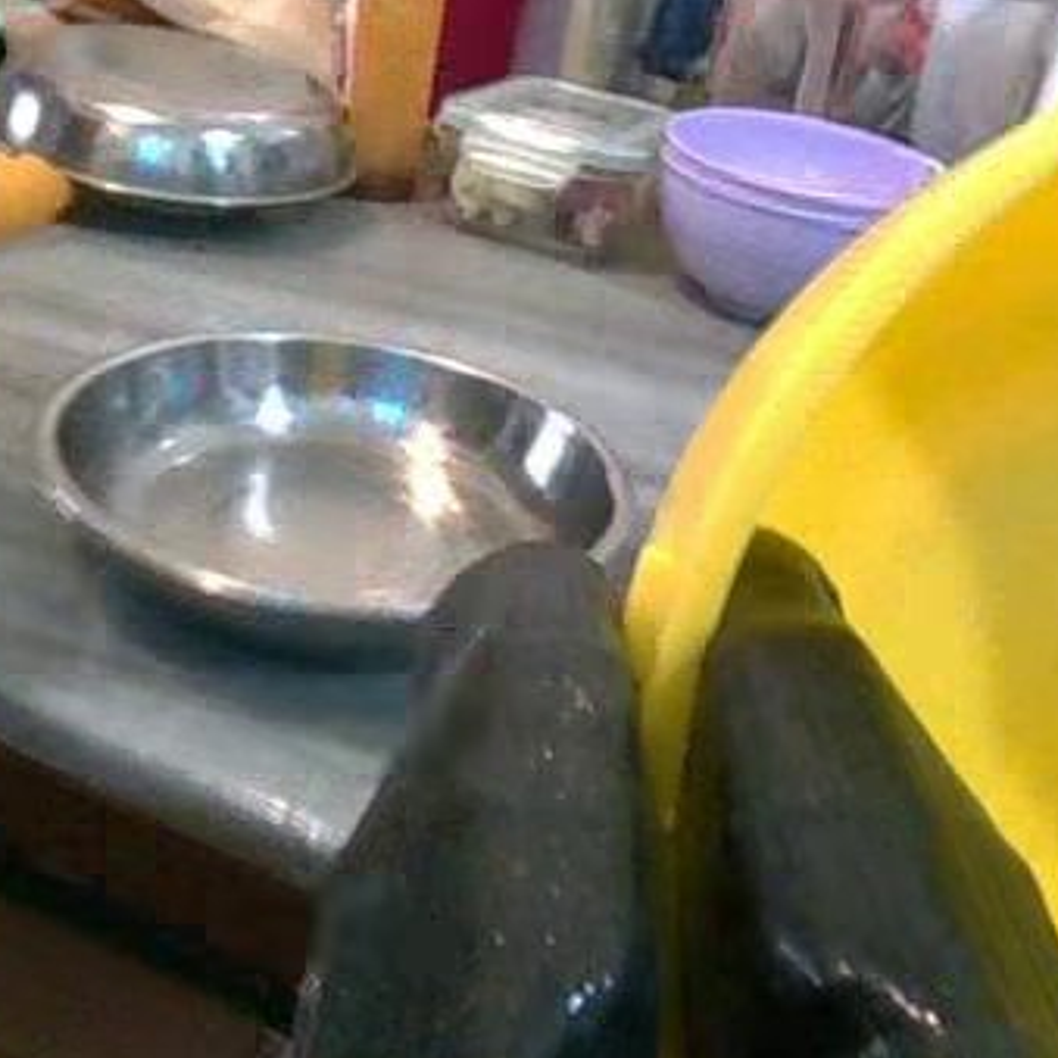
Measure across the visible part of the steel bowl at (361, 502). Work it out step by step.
Actual span: about 16.2 cm
Edges: (43, 457), (621, 540)
Span in the image = sqrt((621 - 43)^2 + (540 - 457)^2) = 584 px
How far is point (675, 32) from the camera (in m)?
0.812
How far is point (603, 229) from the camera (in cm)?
65.3
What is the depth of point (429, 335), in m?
0.548
